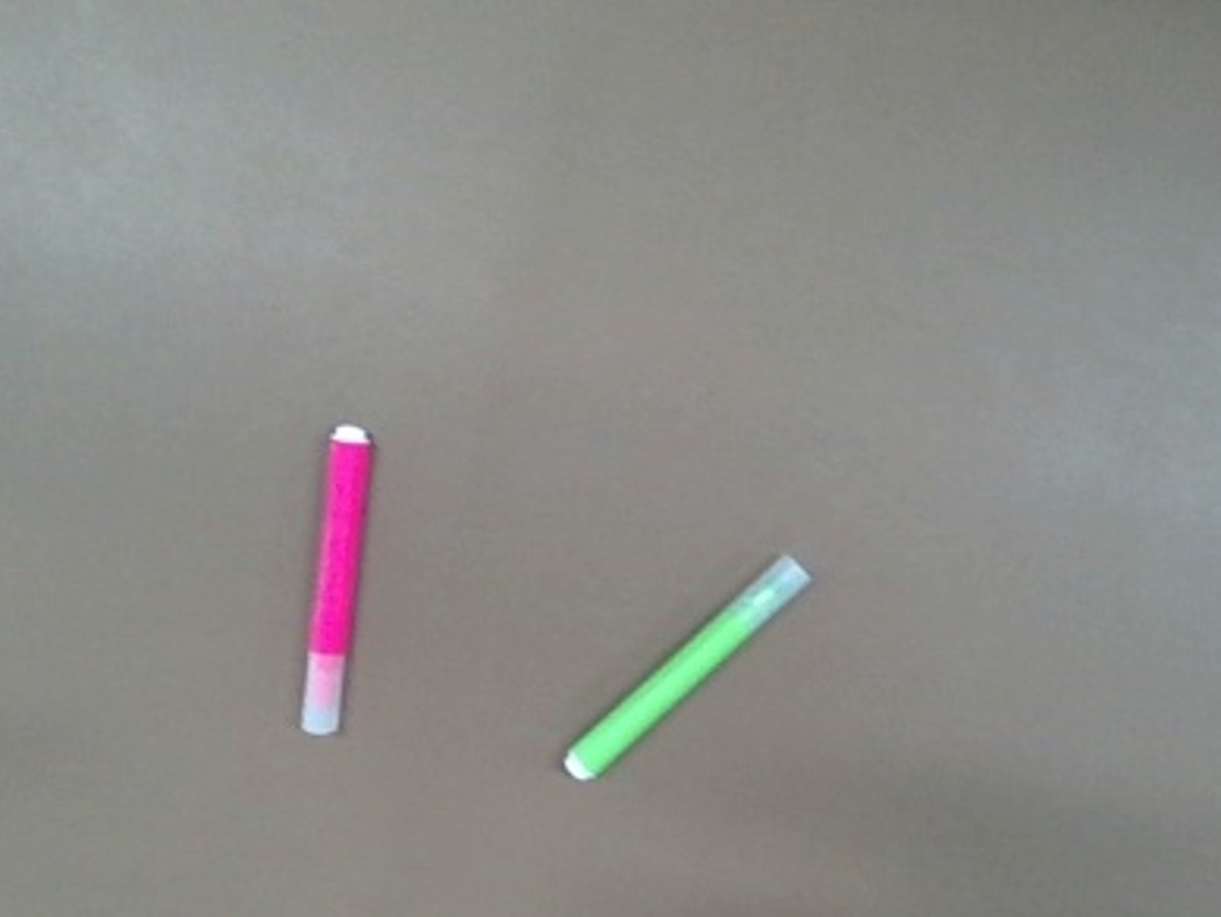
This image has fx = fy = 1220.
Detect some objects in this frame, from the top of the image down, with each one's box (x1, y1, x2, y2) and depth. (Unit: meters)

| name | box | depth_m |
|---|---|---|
| pink marker | [301, 424, 374, 735] | 0.511 |
| green marker | [565, 556, 810, 782] | 0.517 |

